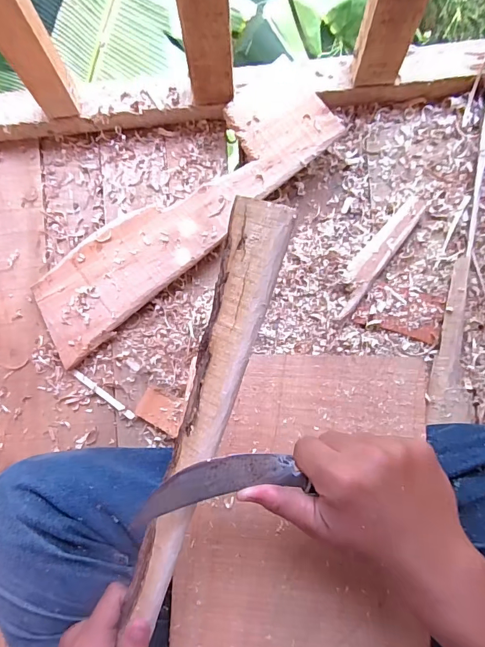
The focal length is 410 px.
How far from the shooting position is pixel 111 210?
0.591 metres

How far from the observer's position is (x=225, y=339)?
238 millimetres

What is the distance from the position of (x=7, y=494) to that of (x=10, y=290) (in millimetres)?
355

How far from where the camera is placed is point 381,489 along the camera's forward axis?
0.754 ft

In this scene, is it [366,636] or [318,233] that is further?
[318,233]

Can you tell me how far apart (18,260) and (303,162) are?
1.346 feet

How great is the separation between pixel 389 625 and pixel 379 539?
0.130m

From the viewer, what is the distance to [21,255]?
1.910 feet

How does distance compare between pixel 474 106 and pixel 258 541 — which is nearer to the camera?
pixel 258 541

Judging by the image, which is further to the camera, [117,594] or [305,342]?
[305,342]

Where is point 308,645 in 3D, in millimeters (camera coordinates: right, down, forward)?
(52, 252, 295)

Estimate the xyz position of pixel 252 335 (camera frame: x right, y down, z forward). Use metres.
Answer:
(0.005, 0.008, 0.232)

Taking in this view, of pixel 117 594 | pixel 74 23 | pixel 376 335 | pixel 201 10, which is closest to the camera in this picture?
pixel 117 594

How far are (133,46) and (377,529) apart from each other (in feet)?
4.427

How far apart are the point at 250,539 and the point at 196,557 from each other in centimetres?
4.7

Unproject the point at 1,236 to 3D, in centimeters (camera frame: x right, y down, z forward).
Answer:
(-34.7, -12.1, 58.7)

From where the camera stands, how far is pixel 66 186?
599mm

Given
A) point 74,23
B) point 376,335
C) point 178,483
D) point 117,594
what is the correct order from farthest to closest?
point 74,23
point 376,335
point 117,594
point 178,483

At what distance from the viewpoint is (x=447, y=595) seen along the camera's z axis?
8.97 inches

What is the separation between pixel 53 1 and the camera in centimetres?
115.9

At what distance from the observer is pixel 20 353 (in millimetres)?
559

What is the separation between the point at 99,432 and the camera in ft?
1.768

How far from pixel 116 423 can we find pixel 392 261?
0.425 metres
